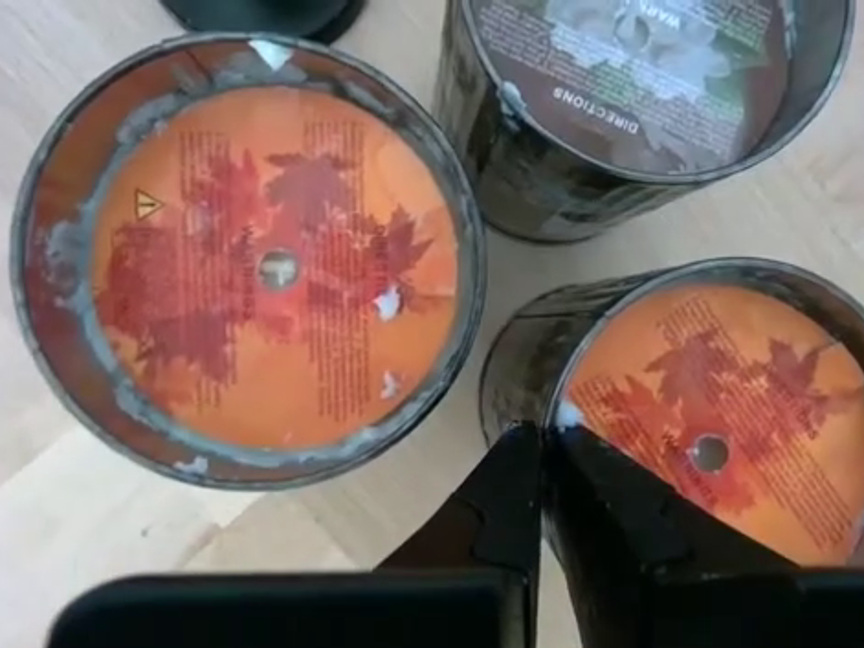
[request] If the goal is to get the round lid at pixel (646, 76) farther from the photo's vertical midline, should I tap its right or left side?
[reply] left
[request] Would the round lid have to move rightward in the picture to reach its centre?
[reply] no
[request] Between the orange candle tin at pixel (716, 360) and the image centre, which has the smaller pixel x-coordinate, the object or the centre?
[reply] the centre
